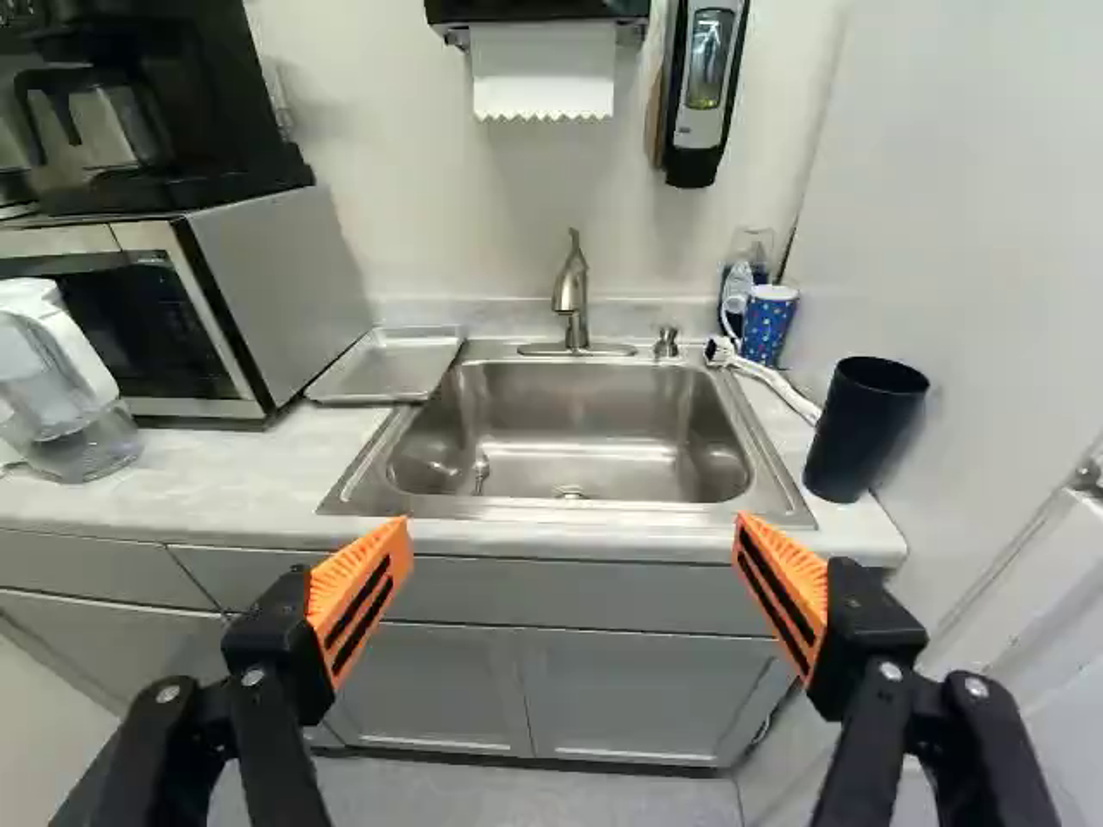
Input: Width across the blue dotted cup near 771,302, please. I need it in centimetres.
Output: 8.3 centimetres
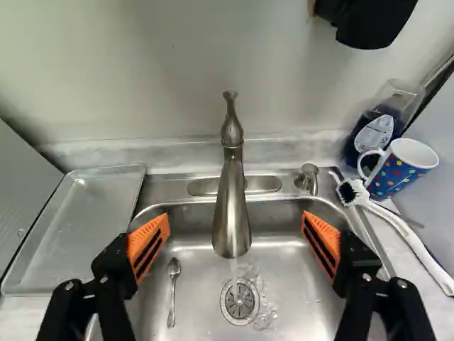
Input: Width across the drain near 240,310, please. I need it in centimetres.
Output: 11.4 centimetres
